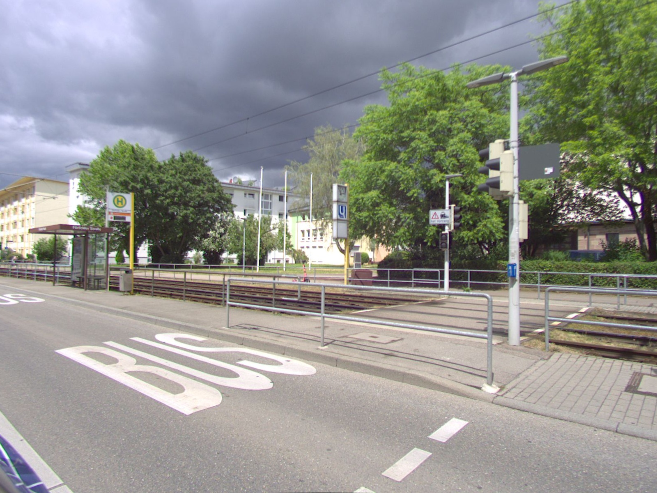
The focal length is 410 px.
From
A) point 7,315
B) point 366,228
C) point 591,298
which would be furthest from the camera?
point 366,228

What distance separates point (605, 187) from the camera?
17.6 meters

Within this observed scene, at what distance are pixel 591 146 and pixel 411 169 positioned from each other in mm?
6681

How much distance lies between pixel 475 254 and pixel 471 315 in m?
10.6

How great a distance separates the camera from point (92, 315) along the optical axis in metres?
10.1

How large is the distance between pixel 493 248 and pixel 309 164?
90.6 feet

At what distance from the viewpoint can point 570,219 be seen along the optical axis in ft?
75.7

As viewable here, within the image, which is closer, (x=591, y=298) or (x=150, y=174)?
(x=591, y=298)

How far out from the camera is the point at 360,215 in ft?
61.0

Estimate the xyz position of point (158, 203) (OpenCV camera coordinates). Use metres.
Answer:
(-15.08, -3.66, 36.22)

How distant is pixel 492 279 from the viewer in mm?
17735

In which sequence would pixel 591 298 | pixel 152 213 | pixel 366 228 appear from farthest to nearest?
pixel 152 213
pixel 366 228
pixel 591 298

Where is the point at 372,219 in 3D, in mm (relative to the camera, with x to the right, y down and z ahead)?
(1966, -1167, 18360)

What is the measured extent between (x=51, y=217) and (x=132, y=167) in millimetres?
44371

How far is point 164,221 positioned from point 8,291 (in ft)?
67.1

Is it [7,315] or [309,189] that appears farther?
[309,189]

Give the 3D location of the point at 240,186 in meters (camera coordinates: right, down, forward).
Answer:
(-13.80, -9.23, 64.58)

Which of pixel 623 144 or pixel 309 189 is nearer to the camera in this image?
pixel 623 144

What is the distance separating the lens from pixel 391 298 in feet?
50.8

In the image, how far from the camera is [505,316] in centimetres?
966

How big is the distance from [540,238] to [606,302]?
8485 millimetres

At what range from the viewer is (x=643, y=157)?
1521 centimetres

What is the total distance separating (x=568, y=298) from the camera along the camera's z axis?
46.6ft
